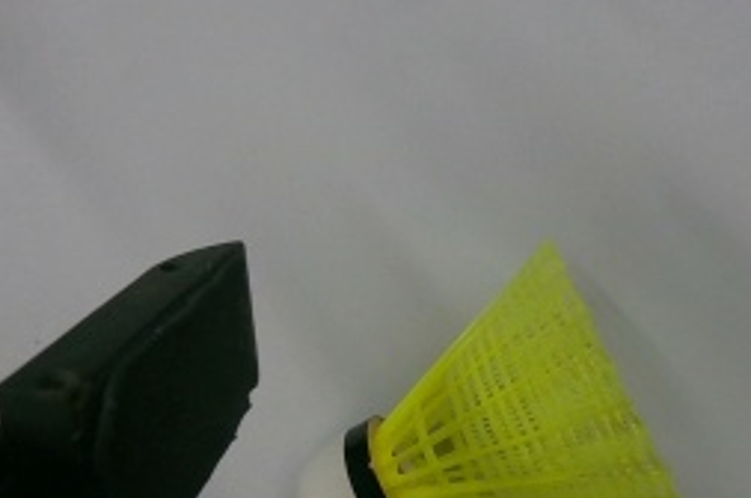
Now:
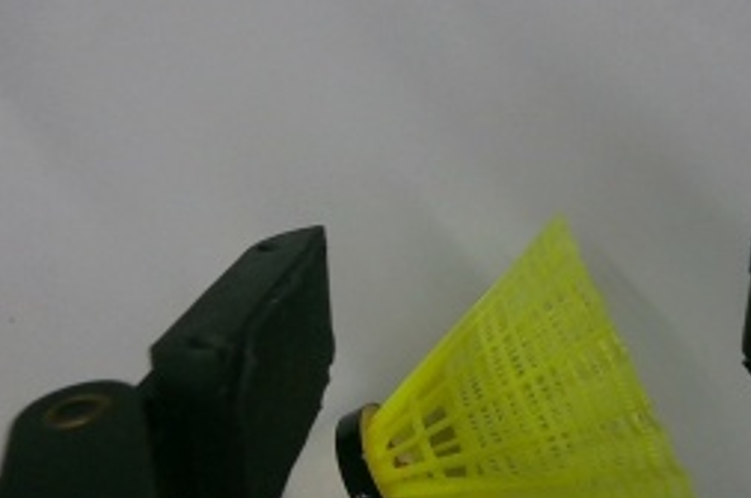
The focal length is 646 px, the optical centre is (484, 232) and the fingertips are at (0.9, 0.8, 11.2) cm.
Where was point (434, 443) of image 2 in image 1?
[437, 450]
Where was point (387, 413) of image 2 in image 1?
[392, 422]
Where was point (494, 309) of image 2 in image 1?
[491, 324]
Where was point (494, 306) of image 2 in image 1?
[491, 321]
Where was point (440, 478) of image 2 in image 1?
[442, 484]
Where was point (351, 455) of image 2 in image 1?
[359, 463]
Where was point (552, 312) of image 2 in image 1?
[545, 327]
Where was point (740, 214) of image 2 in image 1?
[733, 246]
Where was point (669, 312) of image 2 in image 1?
[657, 337]
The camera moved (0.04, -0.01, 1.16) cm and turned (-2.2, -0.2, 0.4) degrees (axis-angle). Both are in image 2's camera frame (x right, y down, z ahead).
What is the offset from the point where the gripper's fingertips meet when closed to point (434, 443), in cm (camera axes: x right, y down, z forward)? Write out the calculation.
In image 1: (437, 450)
Lens distortion: small
With the camera's turn undone = (437, 450) rotated by (2.2, 0.2, -0.4) degrees = (441, 423)
Disparity in y = 423 − 443 = -20 px
Pixels from centre = 423 − 232 = 191 px
Depth = (focal length × move down − pixels from centre × move ahead) ÷ disparity = (646 × (-0.01) − 191 × 1.16) ÷ (-20) = (-6.46 − 221.56) ÷ (-20) = -228.02 ÷ (-20) = 11.4 cm
Right of the camera = (x − centre x) × depth ÷ focal length = (434 − 484) × 11.4 ÷ 646 = -0.9 cm
Down from the camera = (y − centre y) × depth ÷ focal length = (443 − 232) × 11.4 ÷ 646 = 3.7 cm
From the fingertips = (right, down, depth) − fingertips = (-0.9, 3.7, 11.4) − (0.9, 0.8, 11.2) = (-1.8, 2.9, 0.2) cm
Between the fingers? no
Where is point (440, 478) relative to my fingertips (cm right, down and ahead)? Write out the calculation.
In image 1: (442, 484)
Lens distortion: small
With the camera's turn undone = (442, 484) rotated by (2.2, 0.2, -0.4) degrees = (446, 456)
Disparity in y = 456 − 478 = -22 px
Pixels from centre = 456 − 232 = 224 px
Depth = (focal length × move down − pixels from centre × move ahead) ÷ disparity = (646 × (-0.01) − 224 × 1.16) ÷ (-22) = (-6.46 − 259.84) ÷ (-22) = -266.3 ÷ (-22) = 12.1 cm
Right of the camera = (x − centre x) × depth ÷ focal length = (440 − 484) × 12.1 ÷ 646 = -0.8 cm
Down from the camera = (y − centre y) × depth ÷ focal length = (478 − 232) × 12.1 ÷ 646 = 4.6 cm
From the fingertips = (right, down, depth) − fingertips = (-0.8, 4.6, 12.1) − (0.9, 0.8, 11.2) = (-1.7, 3.8, 0.9) cm
Between the fingers? no
